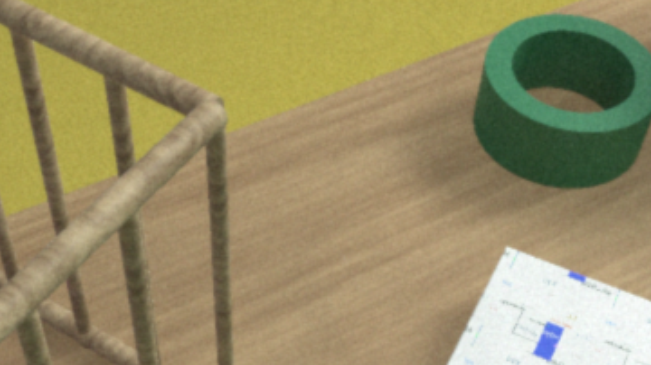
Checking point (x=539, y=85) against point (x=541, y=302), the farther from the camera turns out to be point (x=539, y=85).
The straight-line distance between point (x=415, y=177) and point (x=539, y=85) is 4.8 in.
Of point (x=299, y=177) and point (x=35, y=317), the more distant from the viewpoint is point (x=299, y=177).
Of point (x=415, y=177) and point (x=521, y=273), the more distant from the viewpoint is point (x=415, y=177).
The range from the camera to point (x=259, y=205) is 25.8 in.
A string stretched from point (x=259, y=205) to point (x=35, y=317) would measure 12.7 in.
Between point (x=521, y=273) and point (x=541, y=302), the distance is 0.8 in.
